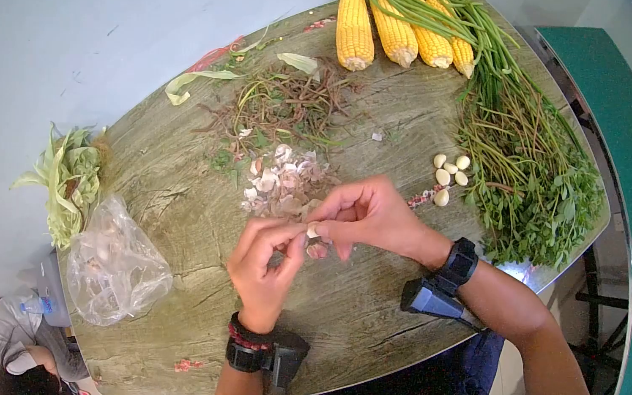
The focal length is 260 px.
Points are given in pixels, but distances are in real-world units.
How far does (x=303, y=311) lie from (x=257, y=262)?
121 mm

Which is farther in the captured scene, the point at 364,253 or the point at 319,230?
the point at 364,253

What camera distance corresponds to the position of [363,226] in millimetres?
250

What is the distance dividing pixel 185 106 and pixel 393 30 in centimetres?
36.9

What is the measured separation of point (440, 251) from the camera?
24.5cm

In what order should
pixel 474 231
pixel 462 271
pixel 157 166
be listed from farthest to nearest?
pixel 157 166 > pixel 474 231 > pixel 462 271

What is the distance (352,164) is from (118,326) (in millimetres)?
520

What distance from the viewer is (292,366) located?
27.6 cm

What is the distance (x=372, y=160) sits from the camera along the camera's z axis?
0.330m

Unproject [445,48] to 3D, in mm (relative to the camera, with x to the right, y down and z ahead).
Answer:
(185, -211, 291)

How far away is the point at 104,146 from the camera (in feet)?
1.388

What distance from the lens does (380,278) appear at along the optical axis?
11.88 inches

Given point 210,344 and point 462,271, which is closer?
point 462,271

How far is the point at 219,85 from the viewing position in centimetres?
39.8

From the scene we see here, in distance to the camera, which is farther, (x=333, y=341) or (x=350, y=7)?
(x=350, y=7)

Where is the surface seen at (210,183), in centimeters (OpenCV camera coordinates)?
(-15.7, -2.2, 36.6)

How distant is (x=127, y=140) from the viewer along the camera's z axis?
421mm

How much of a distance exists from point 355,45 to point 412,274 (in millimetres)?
307

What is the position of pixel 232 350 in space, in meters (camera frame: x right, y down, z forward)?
(-0.096, 0.180, 0.257)

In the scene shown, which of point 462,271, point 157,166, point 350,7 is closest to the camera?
point 462,271

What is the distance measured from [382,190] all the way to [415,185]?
3.29 inches

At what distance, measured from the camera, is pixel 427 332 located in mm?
278

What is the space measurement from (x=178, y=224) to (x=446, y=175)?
392mm
